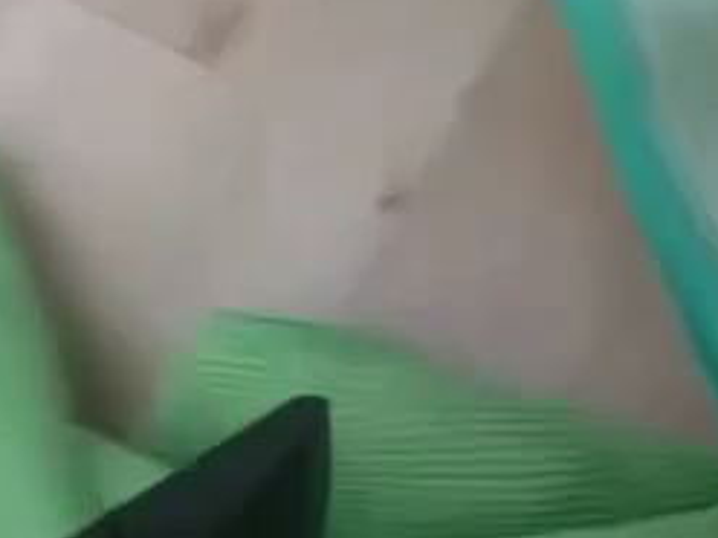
From the viewpoint of this photo, the spot at pixel [99, 36] is 198 millimetres away.
Seen from the camera, the spot at pixel [676, 67] lies at a depth of 165 millimetres.
The spot at pixel [140, 290] has a depth from the camera of 185 millimetres.
